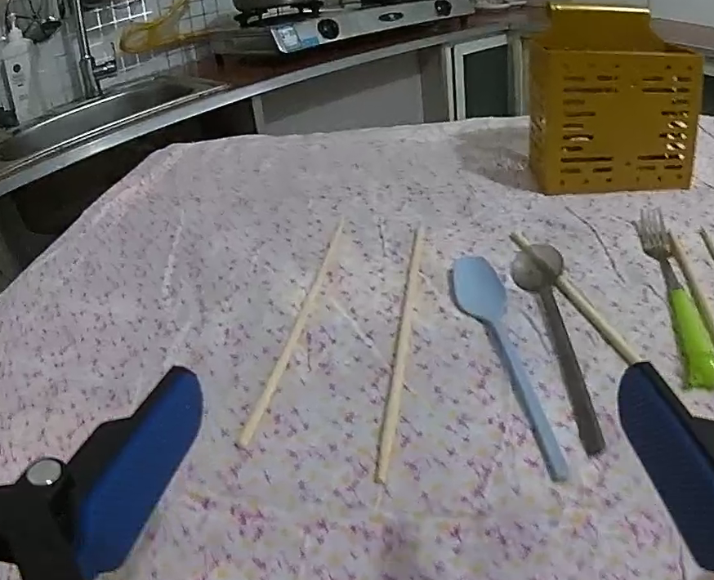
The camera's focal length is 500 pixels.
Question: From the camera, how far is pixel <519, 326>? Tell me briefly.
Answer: From the lens, pixel <519, 326> is about 28.7 cm away.

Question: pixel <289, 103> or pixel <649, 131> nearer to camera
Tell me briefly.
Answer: Of pixel <289, 103> and pixel <649, 131>, the one in front from the camera's view is pixel <649, 131>.

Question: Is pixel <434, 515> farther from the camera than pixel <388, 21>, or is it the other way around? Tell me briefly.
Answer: Of the two, pixel <434, 515> and pixel <388, 21>, the farther is pixel <388, 21>.

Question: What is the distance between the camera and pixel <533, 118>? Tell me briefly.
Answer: The camera is separated from pixel <533, 118> by 43.0 cm.

